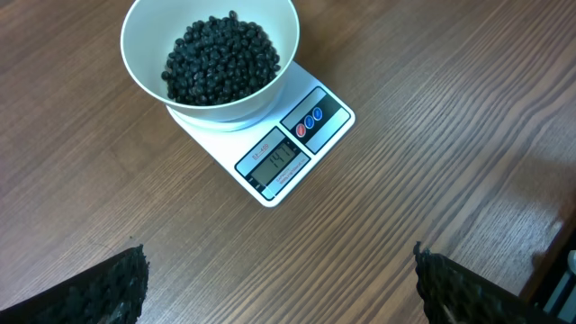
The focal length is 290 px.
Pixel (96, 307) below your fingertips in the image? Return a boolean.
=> True.
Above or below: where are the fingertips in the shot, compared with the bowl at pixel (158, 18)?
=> The fingertips appear below the bowl at pixel (158, 18) in the shot.
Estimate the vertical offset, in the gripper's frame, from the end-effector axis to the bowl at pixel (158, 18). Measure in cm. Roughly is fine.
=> For the arm to point straight at the bowl at pixel (158, 18), its up/down shift in gripper coordinates is 7 centimetres up.
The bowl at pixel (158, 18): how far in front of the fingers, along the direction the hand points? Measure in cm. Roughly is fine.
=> Roughly 27 centimetres ahead of the tips.
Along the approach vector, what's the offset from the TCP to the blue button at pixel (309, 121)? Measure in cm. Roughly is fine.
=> 25 centimetres ahead.
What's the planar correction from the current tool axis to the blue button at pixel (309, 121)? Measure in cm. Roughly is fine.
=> It's 2 centimetres to the right and 3 centimetres down.
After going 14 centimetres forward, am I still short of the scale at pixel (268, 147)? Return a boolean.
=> true
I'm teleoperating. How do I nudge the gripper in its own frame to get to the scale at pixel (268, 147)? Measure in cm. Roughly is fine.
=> The TCP reaches the scale at pixel (268, 147) after a tool-frame translation of 2 centimetres to the left, 6 centimetres down and 23 centimetres forward.
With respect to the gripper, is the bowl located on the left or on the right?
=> That's left.
